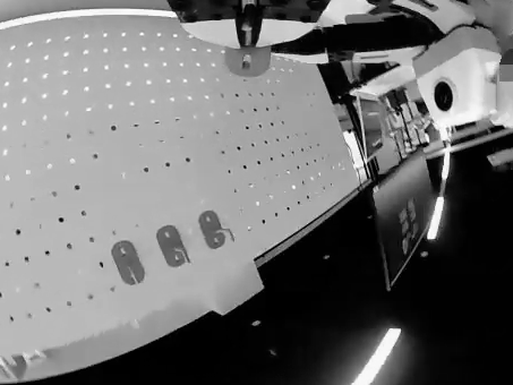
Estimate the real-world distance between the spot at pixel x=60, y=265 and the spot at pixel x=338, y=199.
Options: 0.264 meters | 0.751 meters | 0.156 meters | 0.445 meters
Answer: 0.445 meters
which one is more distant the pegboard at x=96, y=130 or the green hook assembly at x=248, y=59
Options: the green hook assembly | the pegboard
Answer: the pegboard
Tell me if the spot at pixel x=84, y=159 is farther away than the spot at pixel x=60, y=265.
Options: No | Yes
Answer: Yes
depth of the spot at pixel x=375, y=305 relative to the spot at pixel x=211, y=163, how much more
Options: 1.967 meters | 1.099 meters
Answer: 1.967 meters
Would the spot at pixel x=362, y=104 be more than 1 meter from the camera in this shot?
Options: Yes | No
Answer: No
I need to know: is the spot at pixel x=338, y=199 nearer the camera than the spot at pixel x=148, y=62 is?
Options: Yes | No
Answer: No
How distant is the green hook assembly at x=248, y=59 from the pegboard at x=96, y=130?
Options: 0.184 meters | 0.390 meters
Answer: 0.184 meters
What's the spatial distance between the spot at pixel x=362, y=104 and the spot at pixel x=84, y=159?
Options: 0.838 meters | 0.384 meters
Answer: 0.838 meters
